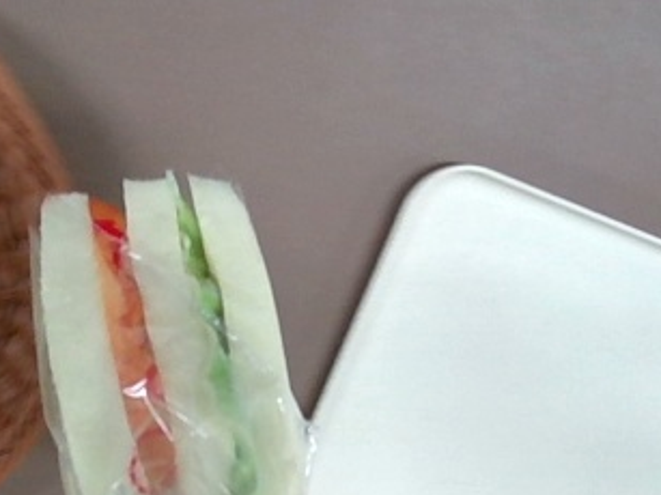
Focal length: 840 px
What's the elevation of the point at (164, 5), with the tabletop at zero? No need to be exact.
It's 0 cm up.
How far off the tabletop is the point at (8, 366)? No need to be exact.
It's 2 cm up.
